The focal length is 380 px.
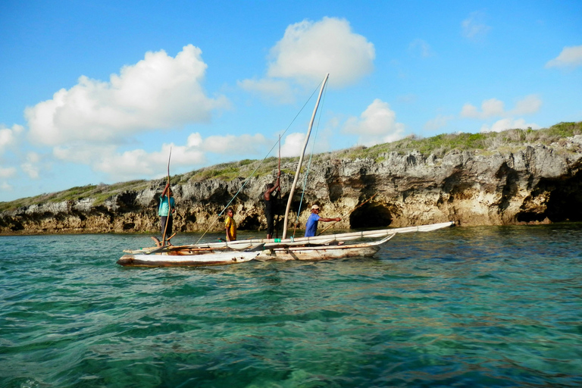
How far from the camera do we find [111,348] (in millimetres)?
5785

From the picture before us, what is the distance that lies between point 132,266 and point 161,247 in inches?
44.6

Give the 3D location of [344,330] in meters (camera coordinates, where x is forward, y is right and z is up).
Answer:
(6.20, 0.87, -2.23)

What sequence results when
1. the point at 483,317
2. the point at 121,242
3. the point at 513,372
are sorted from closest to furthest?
the point at 513,372 → the point at 483,317 → the point at 121,242

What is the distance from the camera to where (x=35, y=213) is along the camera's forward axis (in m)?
34.5

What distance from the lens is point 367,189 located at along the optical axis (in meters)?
27.4

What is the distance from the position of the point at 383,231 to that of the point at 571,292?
643 cm

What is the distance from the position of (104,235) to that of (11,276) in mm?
19227

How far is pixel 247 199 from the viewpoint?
2977 cm

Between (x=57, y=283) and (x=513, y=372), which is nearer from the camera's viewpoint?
(x=513, y=372)

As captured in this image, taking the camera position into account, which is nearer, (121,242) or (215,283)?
(215,283)

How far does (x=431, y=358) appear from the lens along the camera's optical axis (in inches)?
199

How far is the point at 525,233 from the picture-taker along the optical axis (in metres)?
19.1

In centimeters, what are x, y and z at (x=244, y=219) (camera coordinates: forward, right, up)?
(2997, -369, -201)

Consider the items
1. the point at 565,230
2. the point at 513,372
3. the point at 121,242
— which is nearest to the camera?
the point at 513,372

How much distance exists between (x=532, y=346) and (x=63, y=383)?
6.29m

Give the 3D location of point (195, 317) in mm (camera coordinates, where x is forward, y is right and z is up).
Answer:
(7211, -1811, -2345)

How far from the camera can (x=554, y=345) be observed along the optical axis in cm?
533

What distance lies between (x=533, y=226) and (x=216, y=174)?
25827 millimetres

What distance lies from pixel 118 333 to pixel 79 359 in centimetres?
106

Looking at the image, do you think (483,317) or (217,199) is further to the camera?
(217,199)

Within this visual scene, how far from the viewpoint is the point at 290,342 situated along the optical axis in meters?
5.79

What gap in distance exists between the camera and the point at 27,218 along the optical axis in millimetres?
35062
